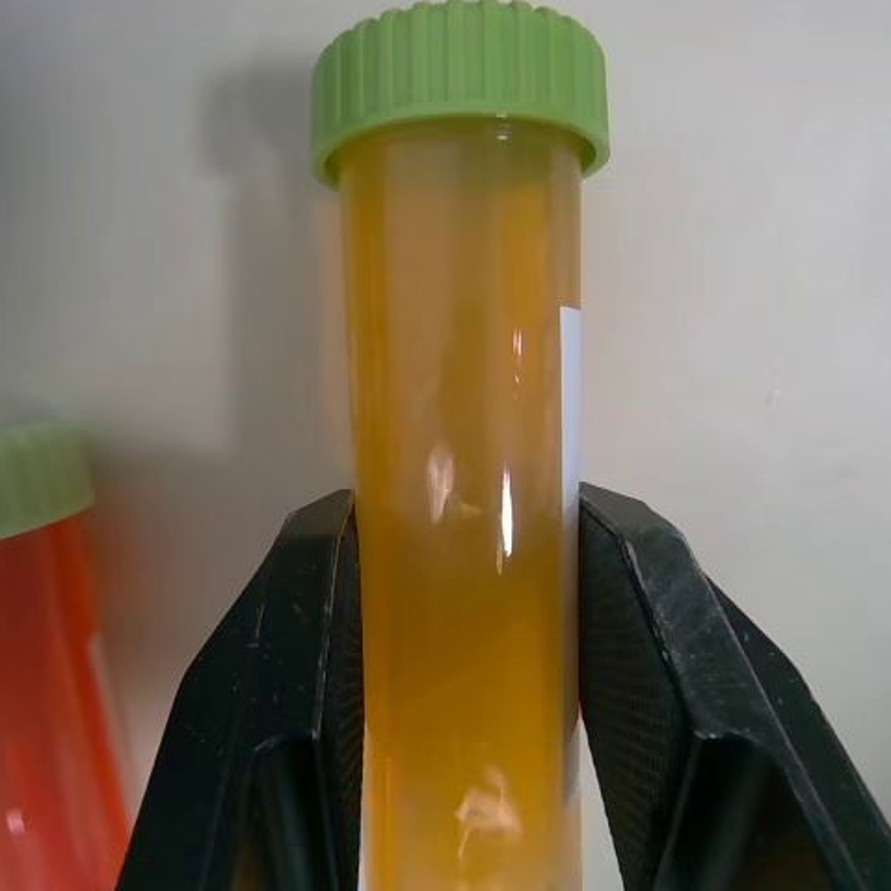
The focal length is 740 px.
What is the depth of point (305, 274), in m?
0.107
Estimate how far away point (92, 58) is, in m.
0.106
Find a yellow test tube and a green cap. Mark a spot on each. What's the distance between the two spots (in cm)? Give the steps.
Yellow test tube: pixel (460, 110), depth ≈ 7.4 cm
Green cap: pixel (452, 58), depth ≈ 7.3 cm
Offset across the image ≈ 0.5 cm
Depth offset = 7.4 − 7.3 = 0.1 cm
Distance = √(offset across the image² + depth offset²) = √(0.5² + 0.1²) = 0.5 cm
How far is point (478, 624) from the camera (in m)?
0.082
